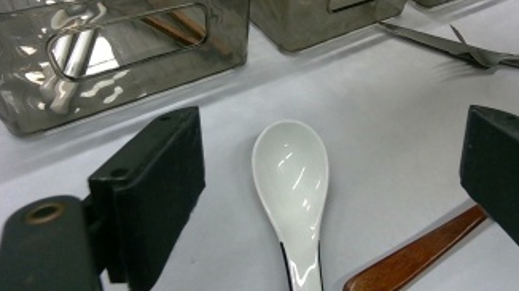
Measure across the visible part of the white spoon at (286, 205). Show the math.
Real size ≈ 3.2 cm
Endpoints: (263, 205), (323, 205)
Apparent size = 323 − 263 = 60 px
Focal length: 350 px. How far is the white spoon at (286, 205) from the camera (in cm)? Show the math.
Depth = focal length × real size / apparent size = 350 × 3.2 / 60 = 18.7 cm
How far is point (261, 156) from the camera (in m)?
0.189
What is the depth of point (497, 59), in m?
0.310
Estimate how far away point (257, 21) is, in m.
0.293
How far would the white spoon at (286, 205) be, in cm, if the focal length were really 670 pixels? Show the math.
Depth = focal length × real size / apparent size = 670 × 3.2 / 60 = 35.7 cm
